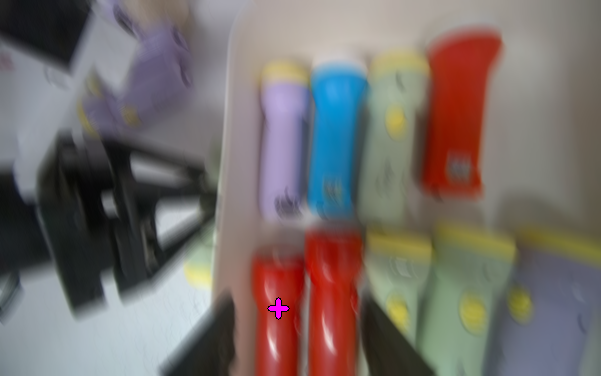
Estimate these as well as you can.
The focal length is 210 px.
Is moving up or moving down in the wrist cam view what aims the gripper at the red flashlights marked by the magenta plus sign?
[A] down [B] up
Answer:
A
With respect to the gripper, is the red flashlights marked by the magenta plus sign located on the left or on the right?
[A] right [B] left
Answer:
B
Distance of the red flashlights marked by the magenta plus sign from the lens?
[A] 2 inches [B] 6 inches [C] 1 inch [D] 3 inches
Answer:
B
